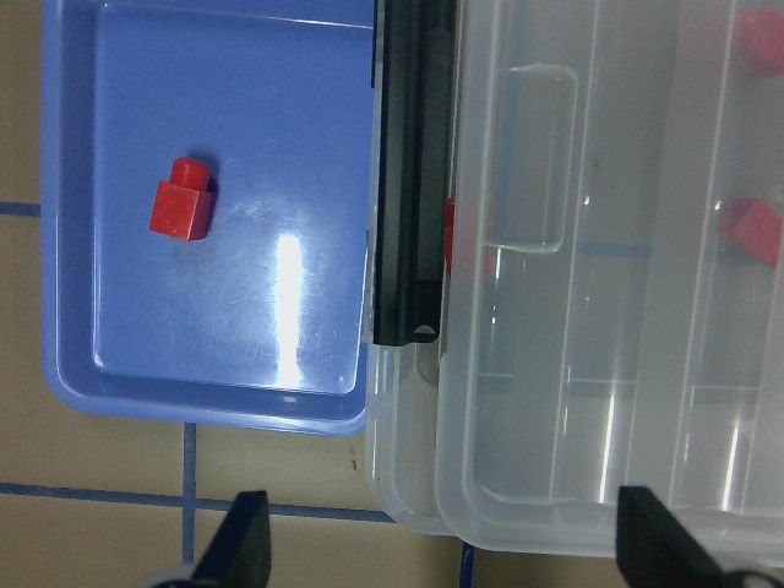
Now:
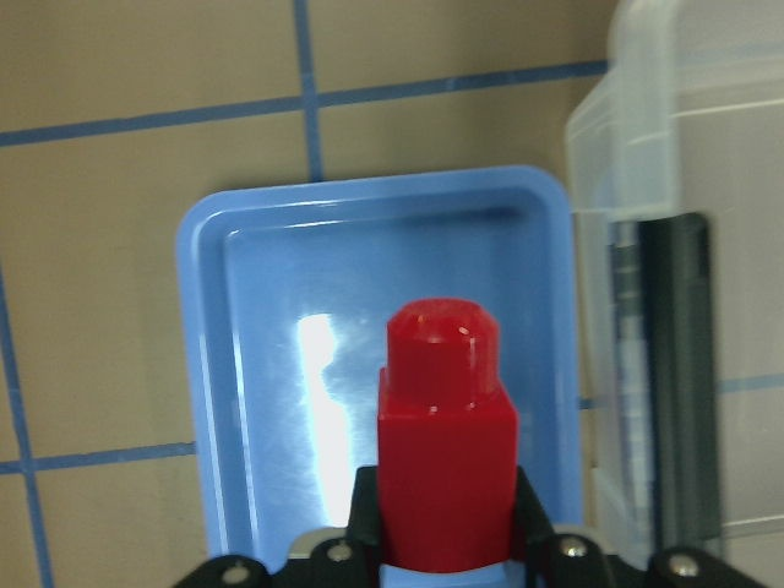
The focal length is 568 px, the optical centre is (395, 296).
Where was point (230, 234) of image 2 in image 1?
[104, 6]
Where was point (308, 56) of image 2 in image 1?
out of view
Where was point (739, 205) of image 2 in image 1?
[595, 69]
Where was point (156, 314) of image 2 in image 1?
[25, 73]
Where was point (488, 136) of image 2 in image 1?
out of view
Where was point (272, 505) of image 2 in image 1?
[110, 279]
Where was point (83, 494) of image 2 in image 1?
out of view
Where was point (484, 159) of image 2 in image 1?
out of view
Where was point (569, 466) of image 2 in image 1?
hidden
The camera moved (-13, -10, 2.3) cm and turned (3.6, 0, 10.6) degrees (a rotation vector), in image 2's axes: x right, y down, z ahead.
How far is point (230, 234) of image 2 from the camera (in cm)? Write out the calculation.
Same point in image 1: (104, 6)
Lens distortion: small
Corrected for the turn = (104, 6) rotated by (-3.6, 0, -10.6) degrees = (68, 106)
Parallax in x = 68 − 230 = -162 px
Pixels from centre = 68 − 395 = -327 px
Depth = (focal length × move right − pixels from centre × move ahead) ÷ parallax = (568 × (-13) − (-327) × 2.3) ÷ (-162) = (-7384 − (-752.1)) ÷ (-162) = -6631.9 ÷ (-162) = 40.9 cm
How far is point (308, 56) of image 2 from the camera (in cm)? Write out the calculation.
Same point in image 1: out of view, so can't triangulate
Depth by eye ≈ 39.5 cm
